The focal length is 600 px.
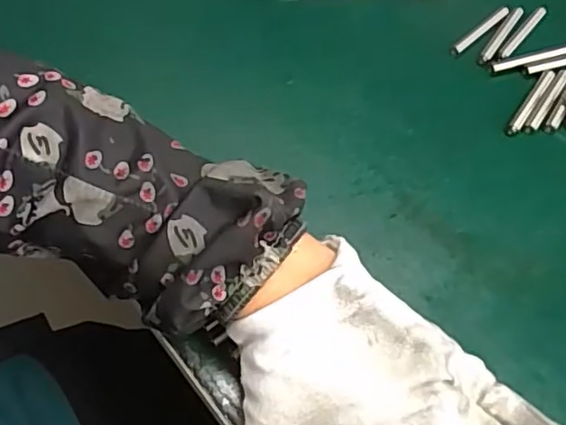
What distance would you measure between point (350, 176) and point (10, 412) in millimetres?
296

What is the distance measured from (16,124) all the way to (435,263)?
218mm

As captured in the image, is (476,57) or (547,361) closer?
(547,361)

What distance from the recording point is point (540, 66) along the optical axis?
40.3 centimetres

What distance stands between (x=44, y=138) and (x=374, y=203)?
0.182 metres

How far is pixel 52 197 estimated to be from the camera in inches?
9.31

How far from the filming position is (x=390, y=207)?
340mm

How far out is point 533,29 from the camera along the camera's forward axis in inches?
16.50

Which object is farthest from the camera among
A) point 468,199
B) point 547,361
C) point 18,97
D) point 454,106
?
point 454,106

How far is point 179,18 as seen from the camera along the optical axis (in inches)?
19.08

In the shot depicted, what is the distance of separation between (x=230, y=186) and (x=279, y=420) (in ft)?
0.320

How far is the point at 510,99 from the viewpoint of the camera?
391 mm

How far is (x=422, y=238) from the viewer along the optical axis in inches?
13.07

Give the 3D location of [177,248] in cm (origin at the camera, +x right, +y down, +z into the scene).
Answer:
(-4.3, 1.5, 24.3)

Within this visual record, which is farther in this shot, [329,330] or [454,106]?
[454,106]

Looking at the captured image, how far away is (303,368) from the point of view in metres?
0.247

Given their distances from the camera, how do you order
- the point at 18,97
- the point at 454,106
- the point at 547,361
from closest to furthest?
1. the point at 18,97
2. the point at 547,361
3. the point at 454,106

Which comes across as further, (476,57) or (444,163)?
(476,57)

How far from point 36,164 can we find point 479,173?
24.6 cm

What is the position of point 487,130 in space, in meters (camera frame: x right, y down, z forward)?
(0.126, -0.051, 0.378)

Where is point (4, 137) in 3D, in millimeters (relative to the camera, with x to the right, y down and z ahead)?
(-111, -30, 230)

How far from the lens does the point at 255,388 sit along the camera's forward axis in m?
0.251

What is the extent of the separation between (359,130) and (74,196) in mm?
191
